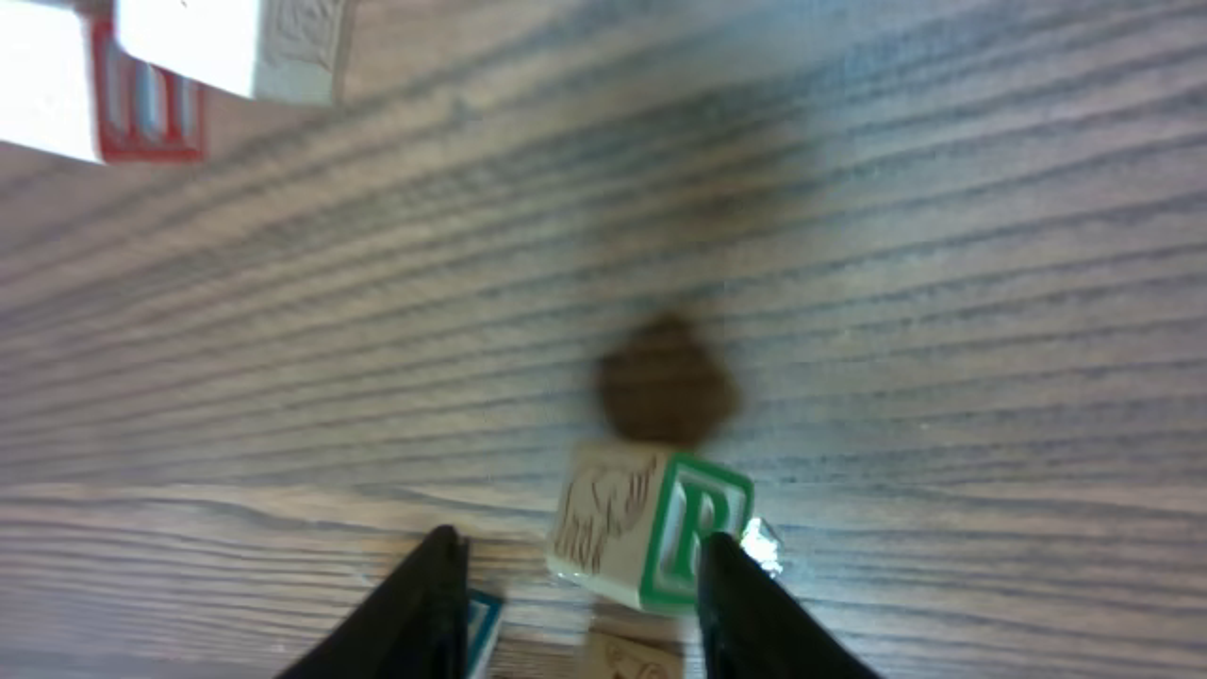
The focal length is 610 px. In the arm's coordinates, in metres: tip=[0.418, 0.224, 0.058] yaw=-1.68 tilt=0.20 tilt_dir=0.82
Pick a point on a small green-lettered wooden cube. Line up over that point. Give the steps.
Small green-lettered wooden cube: at (651, 534)
Spot straight below the gripper: (628, 442)
Offset right in the picture ≈ 0.006 m
Offset up in the picture ≈ -0.012 m
Picture right, in the arm's axes = (cos(yaw), sin(yaw)) = (cos(-1.68), sin(-1.68)) = (-0.109, -0.994)
Picture up, in the arm's axes = (-sin(yaw), cos(yaw)) = (0.994, -0.109)
Move = offset right * picture right + offset up * picture up = 0.006 * (-0.109, -0.994) + (-0.012) * (0.994, -0.109) = (-0.013, -0.005) m
New position = tip + move = (0.418, 0.224) + (-0.013, -0.005) = (0.405, 0.219) m
Length of the move = sqrt((-0.013)^2 + (-0.005)^2) = 0.014 m
Lined up already (within 0.02 m)? 0.014 < 0.02, so yes
